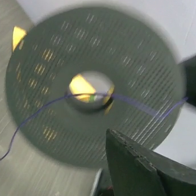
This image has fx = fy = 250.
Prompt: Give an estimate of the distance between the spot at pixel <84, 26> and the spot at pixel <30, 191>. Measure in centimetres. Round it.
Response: 36 centimetres

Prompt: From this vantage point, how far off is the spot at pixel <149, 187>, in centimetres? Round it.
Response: 9 centimetres

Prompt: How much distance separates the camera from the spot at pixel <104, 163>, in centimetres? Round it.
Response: 30 centimetres

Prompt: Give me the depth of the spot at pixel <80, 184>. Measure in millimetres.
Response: 609 millimetres

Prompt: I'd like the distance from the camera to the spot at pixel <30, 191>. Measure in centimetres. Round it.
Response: 47 centimetres

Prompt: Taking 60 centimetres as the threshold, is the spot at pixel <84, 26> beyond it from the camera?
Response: no

